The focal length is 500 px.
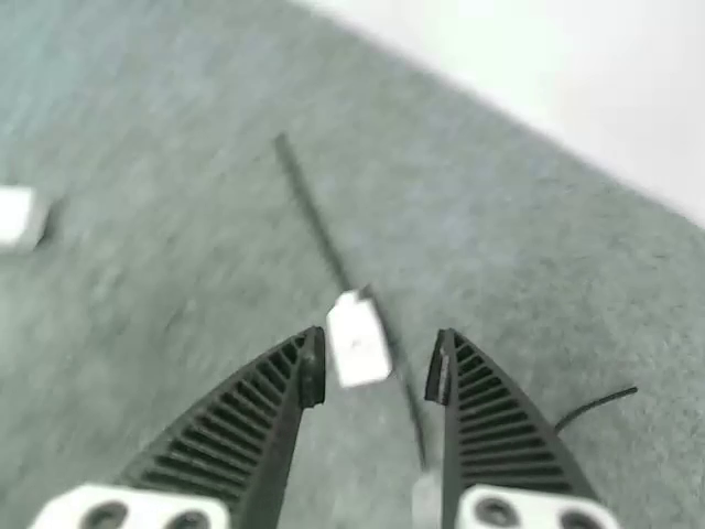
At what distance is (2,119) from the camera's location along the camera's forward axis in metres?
0.34

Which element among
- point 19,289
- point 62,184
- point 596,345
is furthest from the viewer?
point 596,345

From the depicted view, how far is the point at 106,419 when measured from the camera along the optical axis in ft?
0.96

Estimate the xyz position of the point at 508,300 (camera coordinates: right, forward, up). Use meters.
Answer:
(0.104, 0.356, -0.026)

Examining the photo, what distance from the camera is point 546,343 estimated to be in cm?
35.1

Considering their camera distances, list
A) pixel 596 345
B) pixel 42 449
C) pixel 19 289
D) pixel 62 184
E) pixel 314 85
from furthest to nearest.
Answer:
pixel 314 85 > pixel 596 345 > pixel 62 184 > pixel 19 289 > pixel 42 449

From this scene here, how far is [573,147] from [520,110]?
0.05 metres

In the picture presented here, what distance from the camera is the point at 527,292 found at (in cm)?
36.0

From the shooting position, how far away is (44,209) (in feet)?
1.06

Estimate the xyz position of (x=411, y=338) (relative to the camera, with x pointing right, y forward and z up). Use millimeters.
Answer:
(32, 336, -50)

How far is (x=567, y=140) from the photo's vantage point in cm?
38.7

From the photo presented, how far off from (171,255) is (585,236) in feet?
0.99

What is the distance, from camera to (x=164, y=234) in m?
0.33

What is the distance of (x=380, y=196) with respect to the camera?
364 millimetres

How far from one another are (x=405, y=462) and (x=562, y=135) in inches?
10.54

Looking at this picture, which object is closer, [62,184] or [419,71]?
[62,184]

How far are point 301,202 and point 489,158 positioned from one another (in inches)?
6.00

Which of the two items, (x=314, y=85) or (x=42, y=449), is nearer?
(x=42, y=449)

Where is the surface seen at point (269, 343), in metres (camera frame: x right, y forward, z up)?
(-0.061, 0.320, -0.051)

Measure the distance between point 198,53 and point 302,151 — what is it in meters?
0.11

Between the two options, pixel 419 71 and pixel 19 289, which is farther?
pixel 419 71

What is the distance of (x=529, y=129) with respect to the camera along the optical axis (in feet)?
1.30

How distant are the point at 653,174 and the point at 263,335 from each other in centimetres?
31.0
